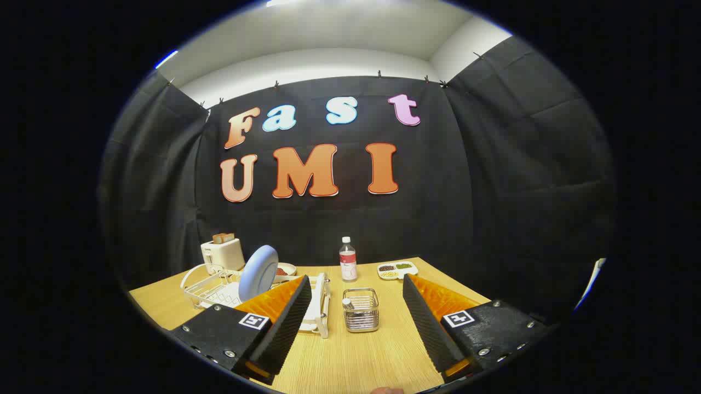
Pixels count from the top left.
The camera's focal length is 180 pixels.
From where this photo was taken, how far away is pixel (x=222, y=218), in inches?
About 33.4 inches.
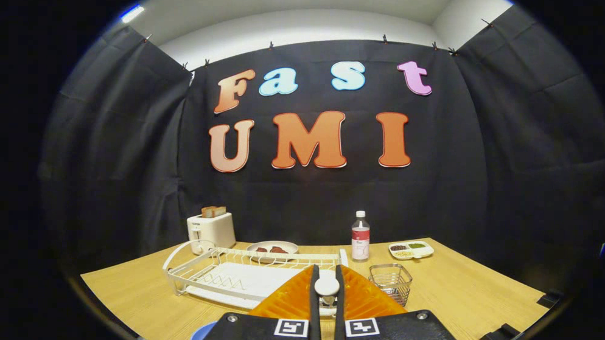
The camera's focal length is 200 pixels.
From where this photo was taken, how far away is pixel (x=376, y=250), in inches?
About 25.7 inches.
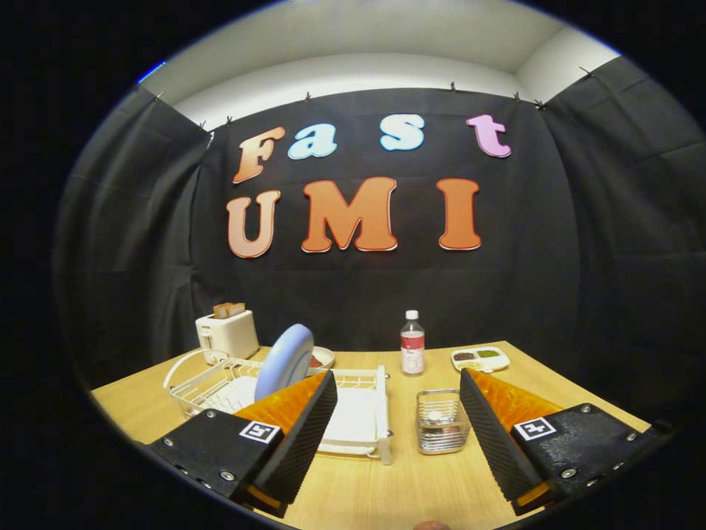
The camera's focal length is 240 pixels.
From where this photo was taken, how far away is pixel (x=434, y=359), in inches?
About 24.4 inches.
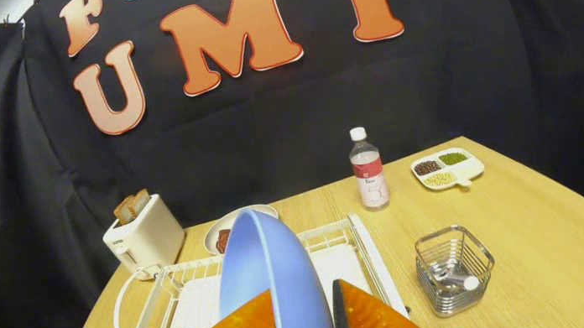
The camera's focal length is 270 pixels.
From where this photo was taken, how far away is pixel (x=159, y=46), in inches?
About 25.8 inches.
